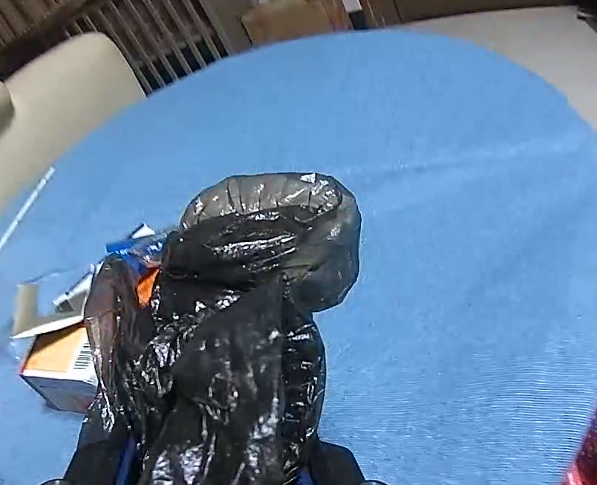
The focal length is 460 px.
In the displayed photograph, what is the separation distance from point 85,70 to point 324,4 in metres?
1.54

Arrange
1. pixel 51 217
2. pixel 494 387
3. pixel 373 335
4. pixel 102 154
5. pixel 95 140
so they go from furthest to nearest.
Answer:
pixel 95 140, pixel 102 154, pixel 51 217, pixel 373 335, pixel 494 387

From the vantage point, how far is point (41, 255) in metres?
0.46

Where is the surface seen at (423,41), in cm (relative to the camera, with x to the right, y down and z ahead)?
(16.8, -25.4, 52.8)

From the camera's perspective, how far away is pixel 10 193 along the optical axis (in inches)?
28.16

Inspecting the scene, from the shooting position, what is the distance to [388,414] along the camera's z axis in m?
0.20

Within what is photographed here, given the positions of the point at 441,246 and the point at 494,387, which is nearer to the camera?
the point at 494,387

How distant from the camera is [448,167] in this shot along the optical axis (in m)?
0.32

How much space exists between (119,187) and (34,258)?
0.13 meters

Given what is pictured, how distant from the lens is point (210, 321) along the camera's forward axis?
0.347 feet

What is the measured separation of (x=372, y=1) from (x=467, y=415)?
2.63 metres

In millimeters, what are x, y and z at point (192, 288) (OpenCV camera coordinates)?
(-28, 12, 119)

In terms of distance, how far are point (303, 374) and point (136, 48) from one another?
8.069 feet

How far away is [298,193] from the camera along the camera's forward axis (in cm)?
12.4

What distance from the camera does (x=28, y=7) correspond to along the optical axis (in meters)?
2.64

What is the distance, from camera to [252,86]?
23.42 inches

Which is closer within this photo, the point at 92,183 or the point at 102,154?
the point at 92,183

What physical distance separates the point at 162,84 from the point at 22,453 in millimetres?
2350

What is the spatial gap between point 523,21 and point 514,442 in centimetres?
244.3

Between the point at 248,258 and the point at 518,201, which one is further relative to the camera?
the point at 518,201

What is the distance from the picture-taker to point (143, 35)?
209.6 centimetres

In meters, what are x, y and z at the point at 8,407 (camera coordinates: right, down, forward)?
(-0.227, 0.130, 0.292)

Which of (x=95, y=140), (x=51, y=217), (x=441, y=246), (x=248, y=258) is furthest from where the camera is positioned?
(x=95, y=140)
